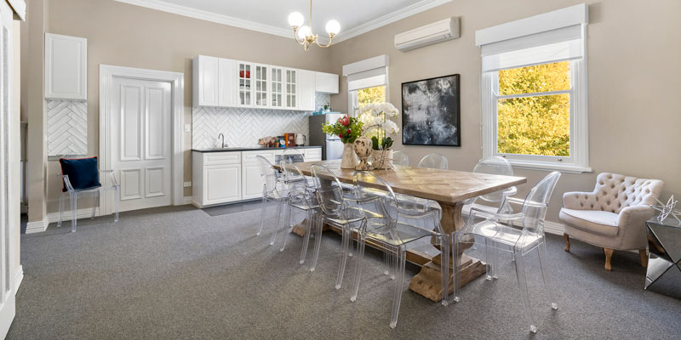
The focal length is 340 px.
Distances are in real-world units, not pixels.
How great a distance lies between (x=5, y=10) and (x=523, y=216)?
3312 millimetres

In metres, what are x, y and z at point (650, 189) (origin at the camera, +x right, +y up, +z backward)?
(2.69, -0.17, -2.98)

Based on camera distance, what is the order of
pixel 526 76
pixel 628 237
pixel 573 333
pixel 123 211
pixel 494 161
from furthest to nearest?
pixel 123 211
pixel 526 76
pixel 494 161
pixel 628 237
pixel 573 333

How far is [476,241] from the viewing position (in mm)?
3516

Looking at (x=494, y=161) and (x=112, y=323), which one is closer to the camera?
(x=112, y=323)

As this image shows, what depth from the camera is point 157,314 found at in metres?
2.18

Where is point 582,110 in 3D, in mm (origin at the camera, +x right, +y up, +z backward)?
(2564, 635, -3637)

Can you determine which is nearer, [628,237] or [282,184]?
[628,237]

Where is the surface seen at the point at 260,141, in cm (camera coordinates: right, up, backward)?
(-144, 51, -616)

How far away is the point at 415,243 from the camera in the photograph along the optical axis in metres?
3.52

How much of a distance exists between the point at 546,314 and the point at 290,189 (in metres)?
2.33

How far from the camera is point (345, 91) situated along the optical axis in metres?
6.68

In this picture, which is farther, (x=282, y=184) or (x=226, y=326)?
(x=282, y=184)

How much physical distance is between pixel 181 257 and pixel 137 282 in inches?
21.5

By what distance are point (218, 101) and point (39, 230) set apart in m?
2.76

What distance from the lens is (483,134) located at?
447 centimetres

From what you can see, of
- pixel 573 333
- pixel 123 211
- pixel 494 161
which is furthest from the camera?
pixel 123 211

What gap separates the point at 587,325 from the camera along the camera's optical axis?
6.63 feet

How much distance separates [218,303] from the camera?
2.33 m

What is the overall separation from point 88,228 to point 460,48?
5229mm

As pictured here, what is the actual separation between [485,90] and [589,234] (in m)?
2.15

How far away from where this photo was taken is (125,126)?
4992mm

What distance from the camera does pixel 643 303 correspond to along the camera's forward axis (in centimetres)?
229
